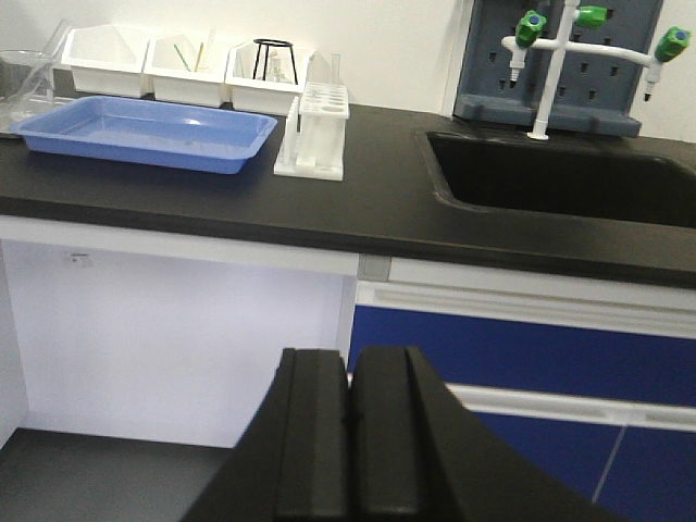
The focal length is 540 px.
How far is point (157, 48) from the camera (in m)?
1.065
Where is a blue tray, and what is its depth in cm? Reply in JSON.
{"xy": [107, 127], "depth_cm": 87.7}
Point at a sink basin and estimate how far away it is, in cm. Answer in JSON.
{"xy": [511, 174], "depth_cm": 111.8}
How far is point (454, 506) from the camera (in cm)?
6.9
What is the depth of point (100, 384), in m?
1.181
